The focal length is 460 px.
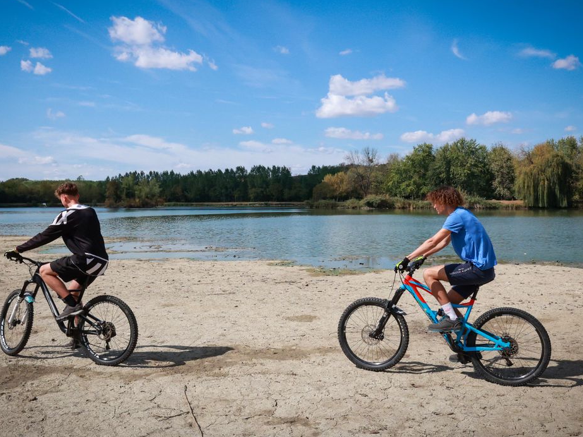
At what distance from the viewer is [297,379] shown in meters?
5.12

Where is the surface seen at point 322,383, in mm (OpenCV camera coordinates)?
(330, 1782, 5005)

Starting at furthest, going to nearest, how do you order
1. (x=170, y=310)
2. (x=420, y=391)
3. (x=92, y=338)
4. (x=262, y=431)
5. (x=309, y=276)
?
1. (x=309, y=276)
2. (x=170, y=310)
3. (x=92, y=338)
4. (x=420, y=391)
5. (x=262, y=431)

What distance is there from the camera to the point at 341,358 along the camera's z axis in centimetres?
589

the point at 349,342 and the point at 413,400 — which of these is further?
the point at 349,342

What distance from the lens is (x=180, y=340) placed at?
6.72m

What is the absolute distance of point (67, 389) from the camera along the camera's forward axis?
15.6ft

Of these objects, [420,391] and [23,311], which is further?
[23,311]

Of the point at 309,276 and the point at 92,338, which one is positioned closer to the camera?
the point at 92,338

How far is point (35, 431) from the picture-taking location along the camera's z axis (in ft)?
12.6

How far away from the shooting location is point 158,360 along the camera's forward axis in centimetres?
577

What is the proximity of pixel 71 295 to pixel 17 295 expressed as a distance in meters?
1.22

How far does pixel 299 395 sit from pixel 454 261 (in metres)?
14.8

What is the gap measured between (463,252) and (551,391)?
164cm

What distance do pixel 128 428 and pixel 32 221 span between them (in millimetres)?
57446

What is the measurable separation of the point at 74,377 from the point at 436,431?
12.5 feet

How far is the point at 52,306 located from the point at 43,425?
186 centimetres

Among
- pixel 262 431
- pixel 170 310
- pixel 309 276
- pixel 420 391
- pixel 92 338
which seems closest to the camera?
pixel 262 431

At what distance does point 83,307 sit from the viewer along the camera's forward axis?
5.50 metres

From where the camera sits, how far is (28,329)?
5.79 meters

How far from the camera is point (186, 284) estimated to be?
1186 cm

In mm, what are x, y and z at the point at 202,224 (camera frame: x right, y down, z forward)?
(-9140, 629, 46940)

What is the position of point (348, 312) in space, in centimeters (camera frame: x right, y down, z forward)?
(69, 114, 560)
